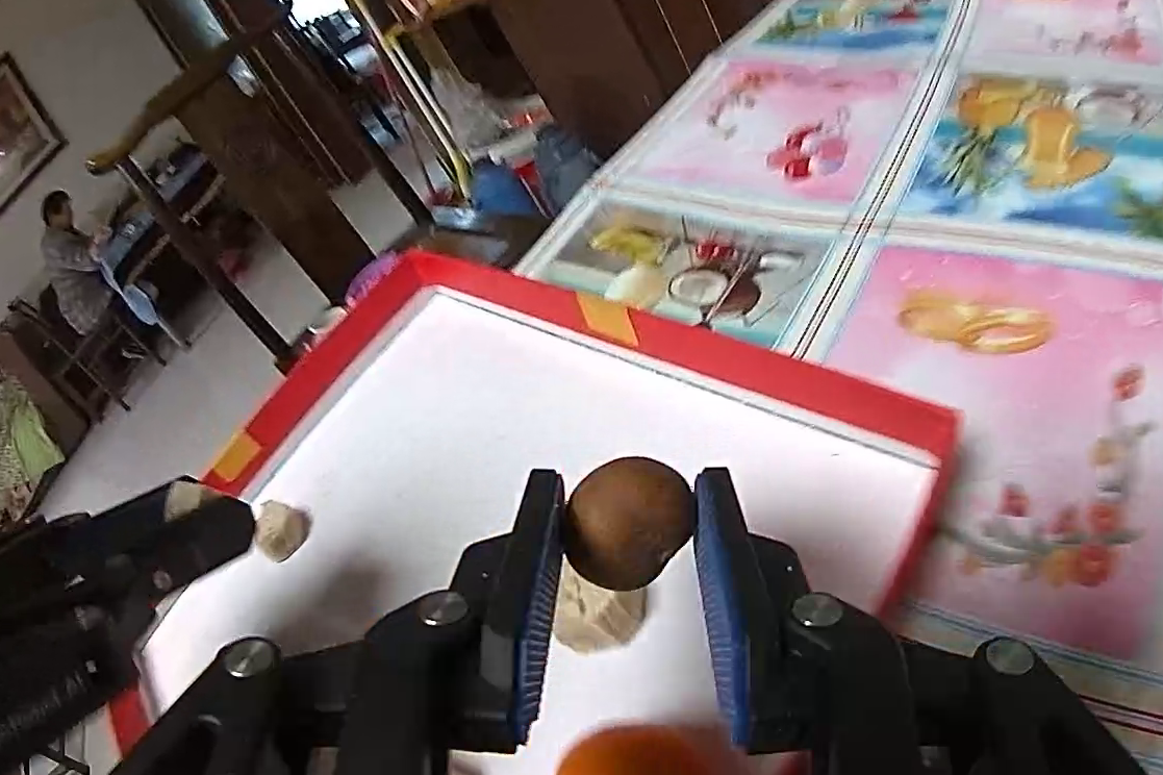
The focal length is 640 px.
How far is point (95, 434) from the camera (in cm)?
290.2
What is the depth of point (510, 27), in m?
1.54
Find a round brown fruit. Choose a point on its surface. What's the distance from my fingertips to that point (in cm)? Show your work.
Where the fingertips would meet: pixel (629, 505), depth ~ 12.9 cm
Round brown fruit: pixel (633, 508), depth ~ 11.0 cm
Ahead = object depth - fingertip depth = 11.0 - 12.9 = -1.9 cm
Right of the fingertips ~ 0.1 cm
Down from the fingertips ~ -0.5 cm
Straight-line distance = sqrt(ahead**2 + right**2 + down**2) = sqrt((-1.9)**2 + 0.1**2 + (-0.5)**2) = 2.0 cm
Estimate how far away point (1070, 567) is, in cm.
12.5
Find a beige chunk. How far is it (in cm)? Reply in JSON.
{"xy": [592, 617], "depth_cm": 15.2}
